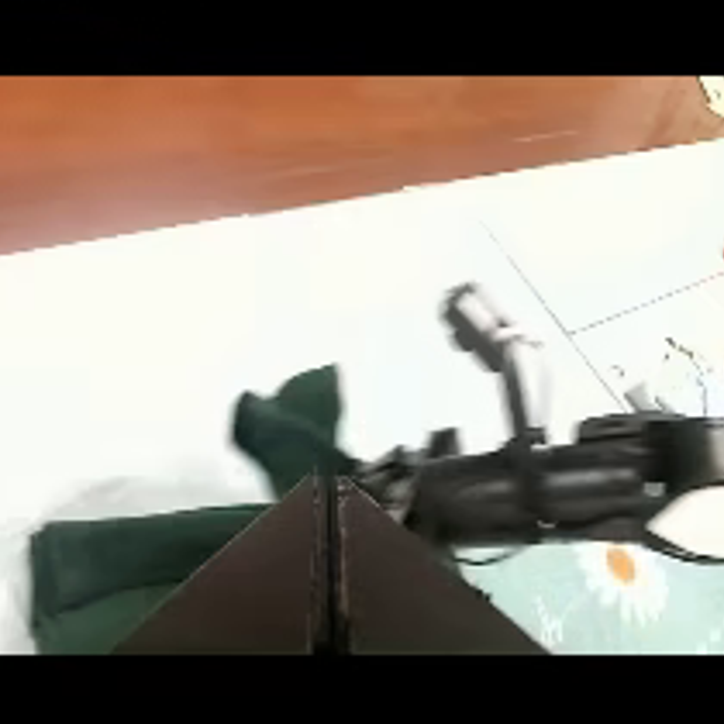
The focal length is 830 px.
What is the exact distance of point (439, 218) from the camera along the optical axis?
3.416ft

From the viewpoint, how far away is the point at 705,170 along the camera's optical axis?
1552 millimetres

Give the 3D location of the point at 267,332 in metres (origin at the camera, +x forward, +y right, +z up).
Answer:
(0.791, -0.091, 0.028)

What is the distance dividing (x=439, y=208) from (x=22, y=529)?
66.4cm

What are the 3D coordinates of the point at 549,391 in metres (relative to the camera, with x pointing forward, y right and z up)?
(0.953, 0.215, -0.034)

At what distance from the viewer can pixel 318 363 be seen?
31.56 inches

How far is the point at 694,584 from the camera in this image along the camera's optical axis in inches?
34.89

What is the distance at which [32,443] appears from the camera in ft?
2.01

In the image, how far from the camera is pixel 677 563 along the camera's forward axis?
35.10 inches

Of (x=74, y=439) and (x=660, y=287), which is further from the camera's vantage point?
(x=660, y=287)

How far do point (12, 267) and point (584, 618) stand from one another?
60.5 cm

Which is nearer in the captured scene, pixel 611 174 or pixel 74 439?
pixel 74 439

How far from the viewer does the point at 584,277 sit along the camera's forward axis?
3.711 feet

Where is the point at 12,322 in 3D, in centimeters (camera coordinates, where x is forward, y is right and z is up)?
(66.1, -28.2, 3.2)

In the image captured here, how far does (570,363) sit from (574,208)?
32.5cm

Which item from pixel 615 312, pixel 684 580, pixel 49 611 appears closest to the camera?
pixel 49 611

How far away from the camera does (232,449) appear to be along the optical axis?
0.70 m

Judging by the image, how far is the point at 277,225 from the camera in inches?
34.84

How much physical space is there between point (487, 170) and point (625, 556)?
1.898 feet

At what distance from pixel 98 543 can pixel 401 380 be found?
0.37 metres

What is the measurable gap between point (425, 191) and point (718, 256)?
59.4 cm

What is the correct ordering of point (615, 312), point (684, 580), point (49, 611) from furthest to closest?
point (615, 312)
point (684, 580)
point (49, 611)

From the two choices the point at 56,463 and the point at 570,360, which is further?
the point at 570,360
